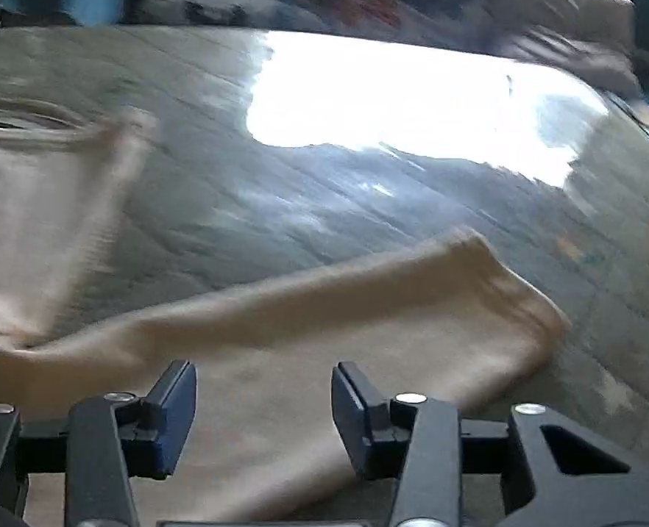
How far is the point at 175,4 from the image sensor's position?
1422 mm

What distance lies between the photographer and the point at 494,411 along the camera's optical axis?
20.4 cm

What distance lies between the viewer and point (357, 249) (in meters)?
0.276

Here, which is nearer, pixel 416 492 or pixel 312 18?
pixel 416 492

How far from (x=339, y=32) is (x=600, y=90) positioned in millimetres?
865

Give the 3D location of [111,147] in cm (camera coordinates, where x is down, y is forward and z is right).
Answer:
(-6.7, 29.5, -12.2)

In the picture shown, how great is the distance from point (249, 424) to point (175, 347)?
0.041 meters

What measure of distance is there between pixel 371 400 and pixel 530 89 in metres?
0.487

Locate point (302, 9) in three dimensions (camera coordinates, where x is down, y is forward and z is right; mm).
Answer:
(-765, 1527, -54)

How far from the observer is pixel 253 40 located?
0.501 meters

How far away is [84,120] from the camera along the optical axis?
34.6 centimetres

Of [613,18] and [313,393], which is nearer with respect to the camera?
[313,393]

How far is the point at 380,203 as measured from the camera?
310mm

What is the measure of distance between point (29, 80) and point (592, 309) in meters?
0.442

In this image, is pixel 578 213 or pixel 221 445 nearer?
pixel 221 445

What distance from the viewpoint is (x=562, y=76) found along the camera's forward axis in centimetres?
55.1

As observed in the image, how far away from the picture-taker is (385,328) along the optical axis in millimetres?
226

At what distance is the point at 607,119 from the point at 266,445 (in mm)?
473

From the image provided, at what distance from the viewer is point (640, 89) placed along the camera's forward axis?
1664 mm

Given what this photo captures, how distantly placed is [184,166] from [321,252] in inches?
4.18

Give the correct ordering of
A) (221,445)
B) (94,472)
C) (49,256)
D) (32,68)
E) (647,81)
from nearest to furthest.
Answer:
1. (94,472)
2. (221,445)
3. (49,256)
4. (32,68)
5. (647,81)

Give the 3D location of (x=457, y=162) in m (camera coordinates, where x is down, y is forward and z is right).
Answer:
(-0.068, 0.362, 0.091)

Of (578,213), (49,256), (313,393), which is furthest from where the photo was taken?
(578,213)
